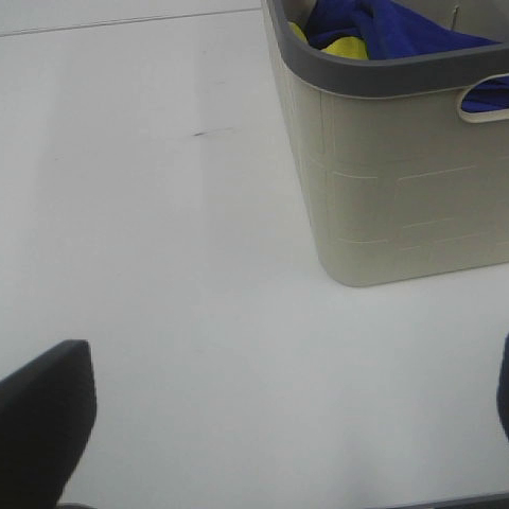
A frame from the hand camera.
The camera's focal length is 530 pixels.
Q1. In this wrist-cam shot, is the yellow cloth @ x=348, y=47 on the left or the right side of the fingers?
A1. From what I can see, right.

Q2. The gripper needs to line up with the blue towel @ x=395, y=32; what side-to-side move does that take, in centimetres?
A2. 9.9 cm right or so.

Q3. In gripper-forward terms, how far away is the yellow cloth @ x=348, y=47 from the tips, in centimetres?
A3. The yellow cloth @ x=348, y=47 is 42.2 cm ahead.

